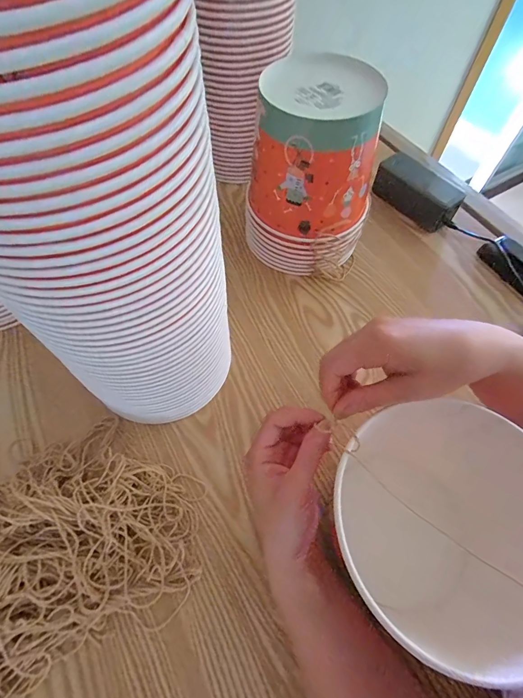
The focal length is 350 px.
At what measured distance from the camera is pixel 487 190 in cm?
185.5

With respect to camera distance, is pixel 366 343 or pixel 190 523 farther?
pixel 190 523

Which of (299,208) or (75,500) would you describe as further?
(299,208)

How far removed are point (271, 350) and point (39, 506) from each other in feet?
0.897

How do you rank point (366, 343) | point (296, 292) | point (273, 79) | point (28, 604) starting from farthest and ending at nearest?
point (296, 292) > point (273, 79) > point (28, 604) > point (366, 343)

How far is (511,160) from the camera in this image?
5.550ft

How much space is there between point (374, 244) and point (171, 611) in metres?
0.499

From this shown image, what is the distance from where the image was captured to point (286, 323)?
1.479 ft

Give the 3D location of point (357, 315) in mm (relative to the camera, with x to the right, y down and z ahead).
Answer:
(126, -44, 459)

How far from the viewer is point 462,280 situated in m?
0.492

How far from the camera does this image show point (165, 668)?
287 mm

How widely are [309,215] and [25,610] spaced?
446mm

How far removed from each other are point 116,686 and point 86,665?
0.030 m

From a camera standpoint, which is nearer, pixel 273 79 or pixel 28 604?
pixel 28 604

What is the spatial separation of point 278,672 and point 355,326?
1.166 ft

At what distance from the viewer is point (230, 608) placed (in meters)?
0.307

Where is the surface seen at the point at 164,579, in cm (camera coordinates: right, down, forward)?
(-8.4, 20.0, 30.4)

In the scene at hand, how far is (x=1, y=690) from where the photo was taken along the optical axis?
0.266m

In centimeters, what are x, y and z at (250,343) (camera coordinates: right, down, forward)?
(-1.3, -0.6, 43.4)

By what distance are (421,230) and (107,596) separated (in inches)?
23.35

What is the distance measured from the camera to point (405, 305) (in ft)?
1.543

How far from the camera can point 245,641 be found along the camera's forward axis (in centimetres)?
29.7

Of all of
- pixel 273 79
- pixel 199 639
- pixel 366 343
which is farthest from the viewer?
pixel 273 79
